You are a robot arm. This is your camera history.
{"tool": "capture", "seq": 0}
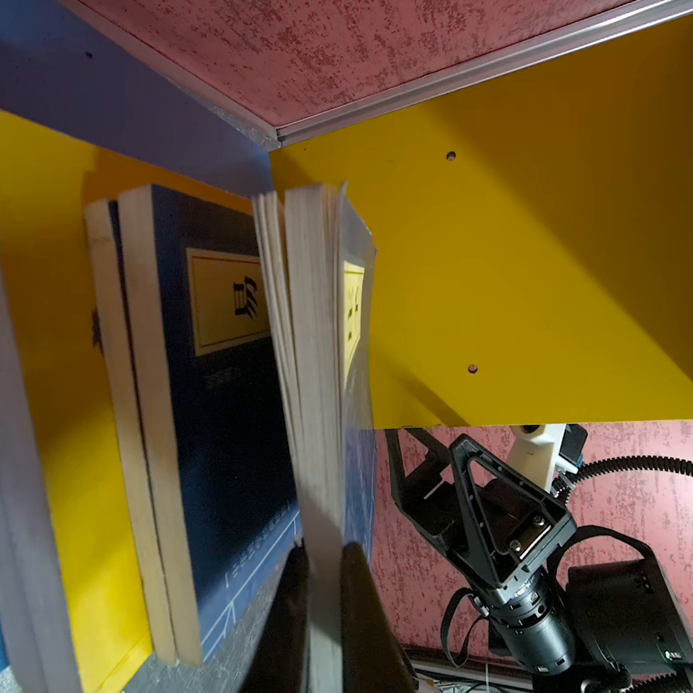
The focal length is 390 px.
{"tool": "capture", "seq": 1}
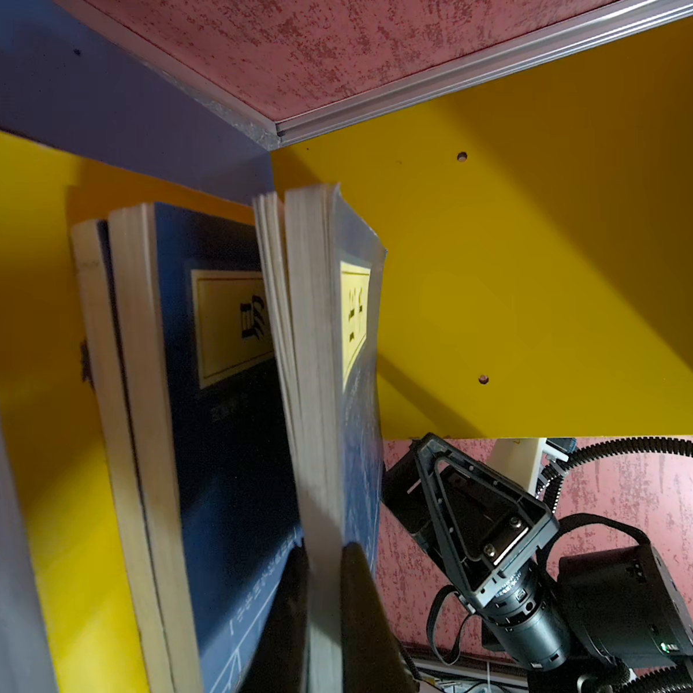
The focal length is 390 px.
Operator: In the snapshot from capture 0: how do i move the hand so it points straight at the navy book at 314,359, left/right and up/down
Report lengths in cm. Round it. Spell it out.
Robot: Zero centimetres to the left, then five centimetres up
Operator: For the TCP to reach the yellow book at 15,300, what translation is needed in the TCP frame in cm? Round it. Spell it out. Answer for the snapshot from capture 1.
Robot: Six centimetres to the left, then six centimetres up, then two centimetres forward
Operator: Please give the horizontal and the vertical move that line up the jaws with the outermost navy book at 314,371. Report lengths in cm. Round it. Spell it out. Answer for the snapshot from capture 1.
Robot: Zero centimetres to the left, then five centimetres up
